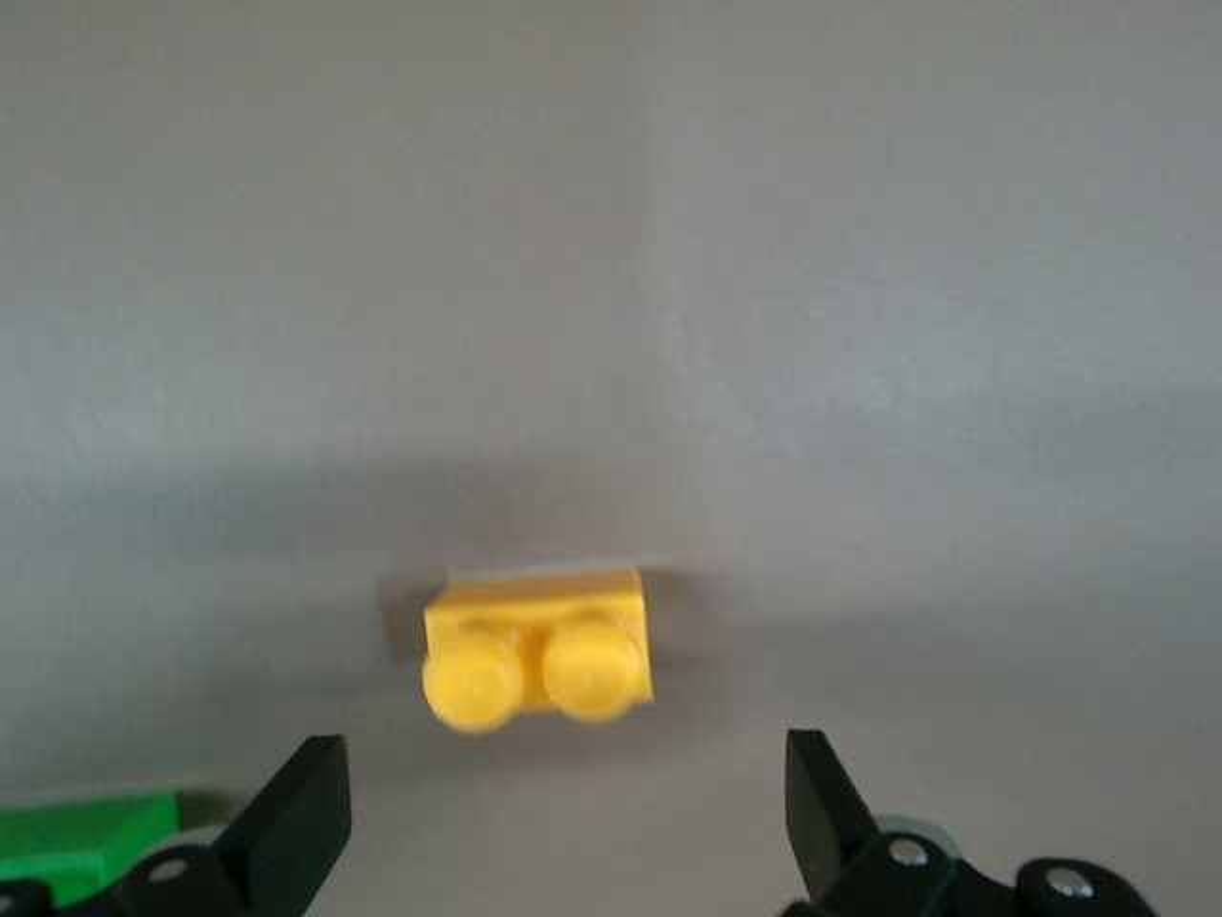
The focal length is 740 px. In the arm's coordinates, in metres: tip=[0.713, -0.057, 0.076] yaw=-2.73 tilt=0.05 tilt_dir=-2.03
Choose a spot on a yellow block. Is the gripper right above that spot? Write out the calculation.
Yellow block: at (558, 640)
Where the gripper would land: (574, 688)
Offset right in the image ~ -0.003 m
Offset up in the image ~ 0.012 m
Image right, in the arm's axes = (cos(yaw), sin(yaw)) = (cos(-2.73), sin(-2.73)) = (-0.916, -0.400)
Image up, in the arm's axes = (-sin(yaw), cos(yaw)) = (0.400, -0.916)
Move = offset right * image right + offset up * image up = -0.003 * (-0.916, -0.400) + 0.012 * (0.400, -0.916) = (0.008, -0.010) m
Target = tip + move = (0.713, -0.057) + (0.008, -0.010) = (0.721, -0.067) m
Distance to move = sqrt(0.008**2 + (-0.010)**2) = 0.013 m
Lined up (within 0.02 m)? 0.013 < 0.02, so yes
